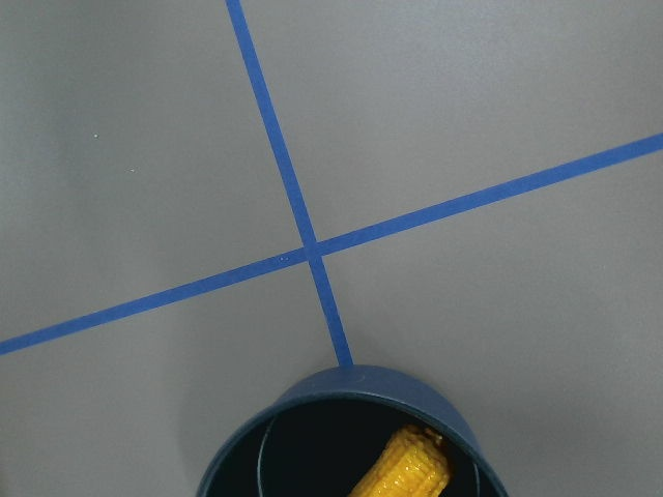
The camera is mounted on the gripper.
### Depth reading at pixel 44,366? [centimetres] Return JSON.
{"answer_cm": 36.5}

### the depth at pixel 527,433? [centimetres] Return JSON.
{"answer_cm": 31.2}

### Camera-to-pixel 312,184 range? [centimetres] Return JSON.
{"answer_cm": 33.2}

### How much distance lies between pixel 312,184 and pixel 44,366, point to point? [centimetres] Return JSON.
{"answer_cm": 24.9}

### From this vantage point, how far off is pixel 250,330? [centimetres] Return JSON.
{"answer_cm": 34.0}

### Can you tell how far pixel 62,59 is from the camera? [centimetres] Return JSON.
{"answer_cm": 36.1}

